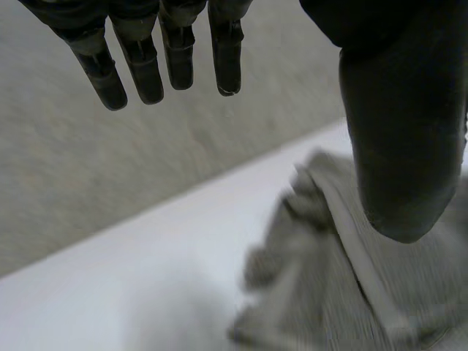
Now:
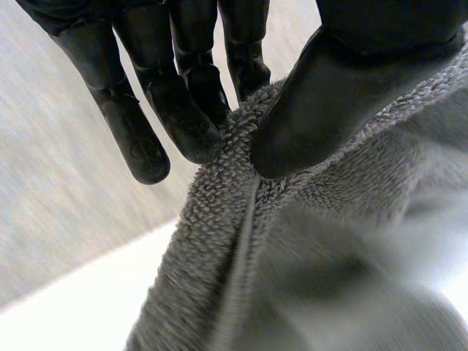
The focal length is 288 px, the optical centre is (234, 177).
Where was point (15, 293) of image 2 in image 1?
[96, 224]
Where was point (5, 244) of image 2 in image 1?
[88, 184]
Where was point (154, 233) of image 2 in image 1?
[204, 185]
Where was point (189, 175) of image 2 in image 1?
hidden
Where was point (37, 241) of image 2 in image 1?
[112, 184]
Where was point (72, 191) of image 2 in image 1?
[140, 143]
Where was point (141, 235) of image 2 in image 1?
[194, 186]
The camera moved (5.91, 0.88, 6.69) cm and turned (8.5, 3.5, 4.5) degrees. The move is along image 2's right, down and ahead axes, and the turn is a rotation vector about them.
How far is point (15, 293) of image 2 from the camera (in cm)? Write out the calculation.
Match in image 1: (96, 224)
Lens distortion: small
Corrected for the turn = (96, 224) rotated by (-8.5, -3.5, -4.5) degrees = (74, 284)
Disparity in x = 74 − 15 = 59 px
Pixels from centre = 74 − 234 = -160 px
Depth = (focal length × move right − pixels from centre × move ahead) / disparity = (288 × 5.91 − (-160) × 6.69) / 59 = (1702.08 − (-1070.4)) / 59 = 2772.48 / 59 = 47.0 cm
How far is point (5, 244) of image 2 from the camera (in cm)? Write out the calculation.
Match in image 1: (88, 184)
Lens distortion: small
Corrected for the turn = (88, 184) rotated by (-8.5, -3.5, -4.5) degrees = (65, 241)
Disparity in x = 65 − 5 = 60 px
Pixels from centre = 65 − 234 = -169 px
Depth = (focal length × move right − pixels from centre × move ahead) / disparity = (288 × 5.91 − (-169) × 6.69) / 60 = (1702.08 − (-1130.61)) / 60 = 2832.69 / 60 = 47.2 cm
